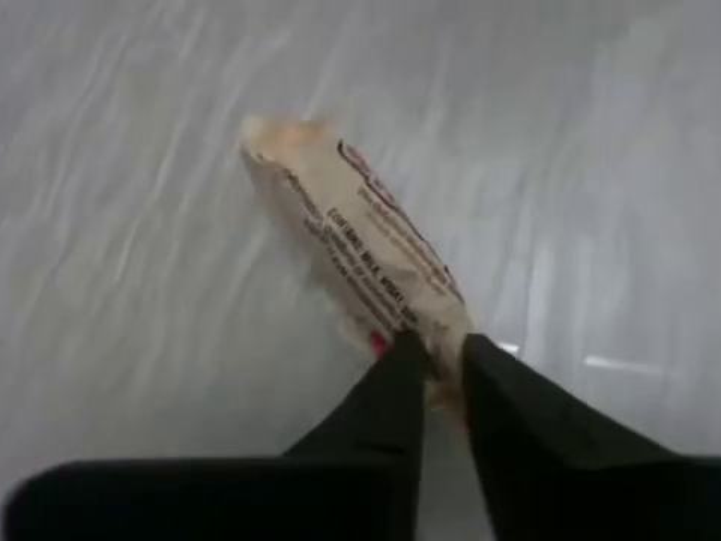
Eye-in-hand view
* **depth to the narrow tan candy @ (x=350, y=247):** 10 cm
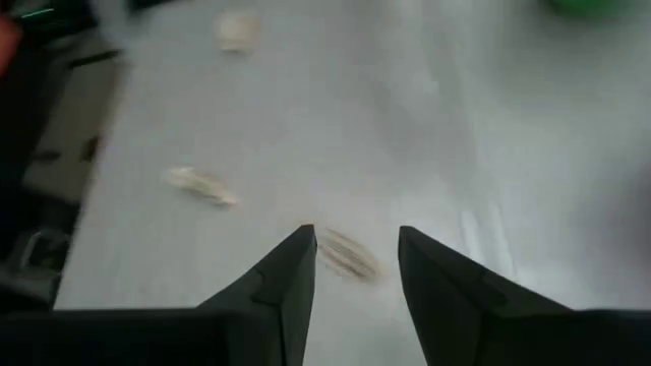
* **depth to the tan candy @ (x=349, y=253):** 30 cm
